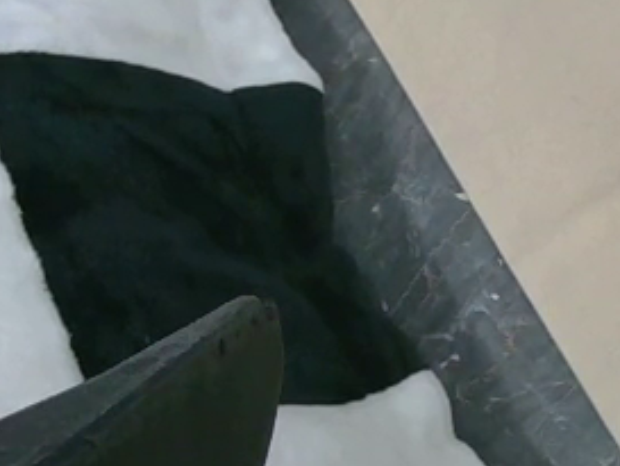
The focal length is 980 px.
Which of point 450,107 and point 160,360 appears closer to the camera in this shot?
point 160,360

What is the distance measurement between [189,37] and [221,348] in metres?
0.322

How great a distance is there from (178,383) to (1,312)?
0.214 m

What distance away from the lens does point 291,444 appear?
0.321 m

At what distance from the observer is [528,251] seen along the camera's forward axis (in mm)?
422

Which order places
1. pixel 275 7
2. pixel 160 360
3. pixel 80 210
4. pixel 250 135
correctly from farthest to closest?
1. pixel 275 7
2. pixel 250 135
3. pixel 80 210
4. pixel 160 360

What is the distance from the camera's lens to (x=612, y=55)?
424 mm

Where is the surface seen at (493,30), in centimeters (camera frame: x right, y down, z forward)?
(8.7, -9.6, 46.0)

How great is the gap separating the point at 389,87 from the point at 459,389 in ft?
0.503

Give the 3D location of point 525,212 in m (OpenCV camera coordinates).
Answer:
(0.095, -0.009, 0.427)

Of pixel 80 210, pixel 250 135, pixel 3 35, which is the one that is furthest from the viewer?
pixel 250 135

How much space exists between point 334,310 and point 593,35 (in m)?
0.174

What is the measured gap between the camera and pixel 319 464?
321mm

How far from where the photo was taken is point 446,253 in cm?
44.6

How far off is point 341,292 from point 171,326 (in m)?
0.083

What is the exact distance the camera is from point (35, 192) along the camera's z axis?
0.343 m

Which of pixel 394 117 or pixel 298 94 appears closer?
pixel 298 94

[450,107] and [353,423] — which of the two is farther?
[450,107]

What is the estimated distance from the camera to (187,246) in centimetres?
35.3

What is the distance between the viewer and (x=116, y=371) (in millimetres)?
121

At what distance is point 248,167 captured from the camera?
1.329 ft

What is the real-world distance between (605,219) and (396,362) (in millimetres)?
109

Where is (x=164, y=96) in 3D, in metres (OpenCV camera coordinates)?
(-0.052, -0.052, 0.394)
